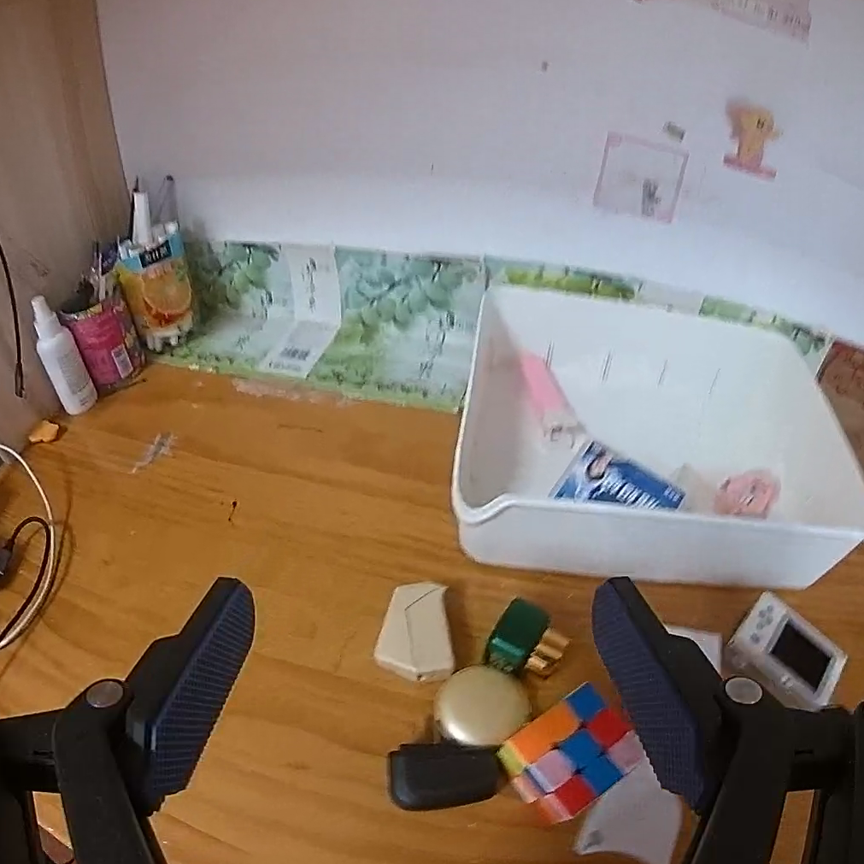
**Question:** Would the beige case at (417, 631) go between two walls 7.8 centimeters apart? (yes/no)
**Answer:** Yes.

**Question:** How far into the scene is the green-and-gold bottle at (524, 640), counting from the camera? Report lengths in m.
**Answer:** Roughly 0.279 meters.

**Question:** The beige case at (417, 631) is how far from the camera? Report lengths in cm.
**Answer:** Roughly 29.8 centimeters.

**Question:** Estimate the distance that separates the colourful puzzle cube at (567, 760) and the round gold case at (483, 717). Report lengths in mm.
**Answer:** Roughly 65 millimeters.

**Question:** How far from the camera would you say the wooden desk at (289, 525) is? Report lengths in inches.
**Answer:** Roughly 15.1 inches.

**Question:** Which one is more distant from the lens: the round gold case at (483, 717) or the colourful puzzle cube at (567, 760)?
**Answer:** The round gold case.

